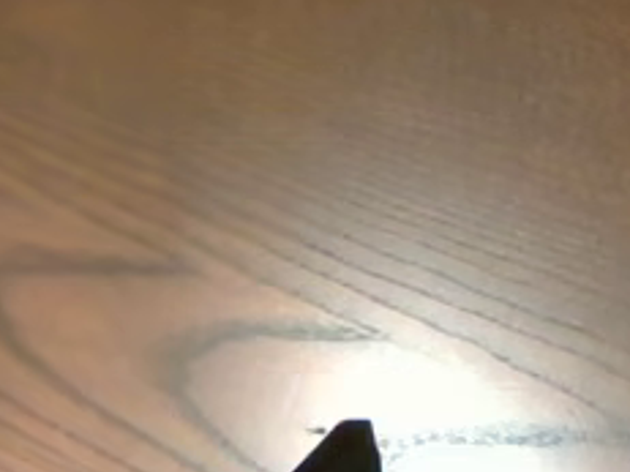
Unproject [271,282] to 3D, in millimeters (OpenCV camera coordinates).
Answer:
(-15, 18, 364)

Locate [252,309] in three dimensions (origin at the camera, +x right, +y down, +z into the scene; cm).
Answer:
(-2.2, 2.9, 36.9)

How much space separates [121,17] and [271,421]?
0.572 feet

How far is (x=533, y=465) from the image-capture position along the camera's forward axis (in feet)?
1.075

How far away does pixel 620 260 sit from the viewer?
0.307m

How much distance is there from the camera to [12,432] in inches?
16.61

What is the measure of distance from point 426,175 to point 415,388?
8.1 cm

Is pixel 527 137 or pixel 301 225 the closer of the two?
pixel 527 137

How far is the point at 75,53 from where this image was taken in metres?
0.390

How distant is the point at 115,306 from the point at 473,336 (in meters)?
0.152

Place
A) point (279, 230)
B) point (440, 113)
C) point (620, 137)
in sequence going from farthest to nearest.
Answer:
point (279, 230) > point (440, 113) > point (620, 137)

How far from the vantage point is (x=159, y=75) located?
375 mm

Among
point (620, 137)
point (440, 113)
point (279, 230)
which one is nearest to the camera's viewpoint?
point (620, 137)

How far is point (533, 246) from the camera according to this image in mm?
319

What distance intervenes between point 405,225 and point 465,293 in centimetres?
3.4

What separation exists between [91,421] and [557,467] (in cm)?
19.7

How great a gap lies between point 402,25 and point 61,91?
151mm

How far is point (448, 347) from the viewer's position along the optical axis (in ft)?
1.104

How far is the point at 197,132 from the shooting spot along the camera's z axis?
1.216ft

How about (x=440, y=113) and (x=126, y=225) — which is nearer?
(x=440, y=113)

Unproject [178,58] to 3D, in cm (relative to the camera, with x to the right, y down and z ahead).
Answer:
(-5.3, -7.2, 37.1)

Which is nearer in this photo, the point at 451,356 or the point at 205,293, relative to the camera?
the point at 451,356

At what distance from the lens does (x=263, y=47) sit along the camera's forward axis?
1.165 ft
